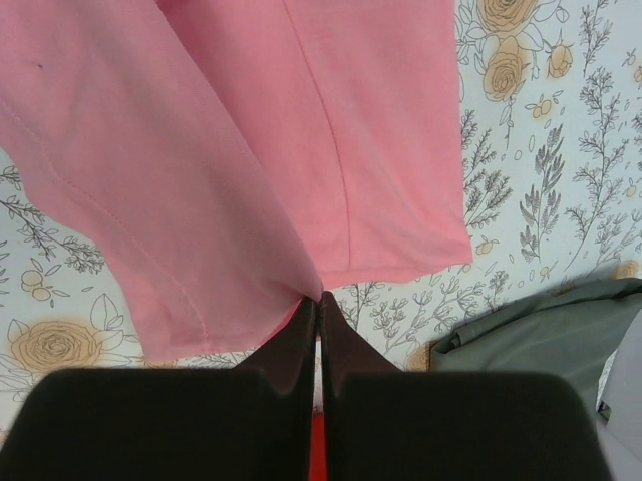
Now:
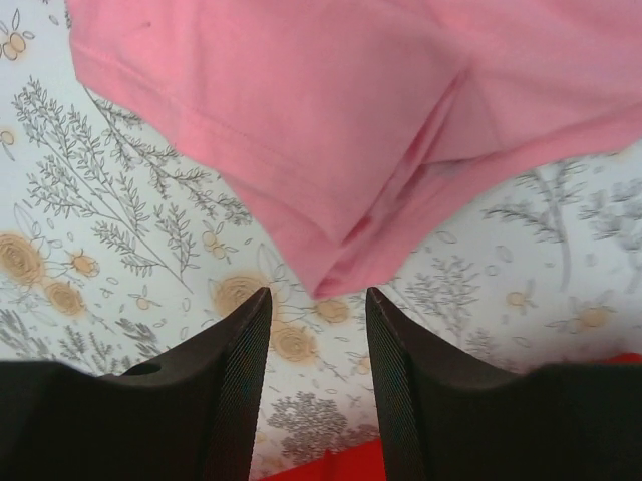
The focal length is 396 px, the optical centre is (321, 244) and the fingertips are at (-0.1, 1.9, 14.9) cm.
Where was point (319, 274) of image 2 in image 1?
[159, 339]
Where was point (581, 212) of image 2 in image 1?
[372, 312]
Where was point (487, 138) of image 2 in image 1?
[341, 259]
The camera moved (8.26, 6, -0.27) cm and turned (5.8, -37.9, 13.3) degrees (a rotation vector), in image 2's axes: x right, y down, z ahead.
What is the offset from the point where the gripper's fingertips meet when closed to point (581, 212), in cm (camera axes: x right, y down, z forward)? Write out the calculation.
Match in image 1: (372, 312)
Lens distortion: small
Without the rotation = (372, 312) rotated by (-5.8, 37.9, -13.3) degrees = (757, 334)
Shift in x = 757 - 581 = 176 px
Pixels from centre = 757 - 321 = 436 px
Depth = (focal length · move right - pixels from centre · move ahead) / shift = (396 · 8.26 - 436 · (-0.27)) / 176 = (3270.96 - (-117.72)) / 176 = 3388.68 / 176 = 19.3 cm
Right of the camera ≈ 12.9 cm
Down from the camera ≈ -1.6 cm
From the fingertips = (right, down, depth) - fingertips = (12.9, -1.6, 19.3) - (-0.1, 1.9, 14.9) = (13.0, -3.5, 4.4) cm
Between the fingers? no
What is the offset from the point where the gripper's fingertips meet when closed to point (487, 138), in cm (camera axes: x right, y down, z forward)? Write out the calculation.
Match in image 1: (341, 259)
Lens distortion: small
Without the rotation = (341, 259) rotated by (-5.8, 37.9, -13.3) degrees = (672, 267)
Shift in x = 672 - 487 = 185 px
Pixels from centre = 672 - 321 = 351 px
Depth = (focal length · move right - pixels from centre · move ahead) / shift = (396 · 8.26 - 351 · (-0.27)) / 185 = (3270.96 - (-94.77)) / 185 = 3365.73 / 185 = 18.2 cm
Right of the camera = (x - centre x) · depth / focal length = (487 - 321) · 18.2 / 396 = 7.6 cm
Down from the camera = (y - centre y) · depth / focal length = (138 - 244) · 18.2 / 396 = -4.9 cm
From the fingertips = (right, down, depth) - fingertips = (7.6, -4.9, 18.2) - (-0.1, 1.9, 14.9) = (7.7, -6.8, 3.3) cm
Between the fingers? no
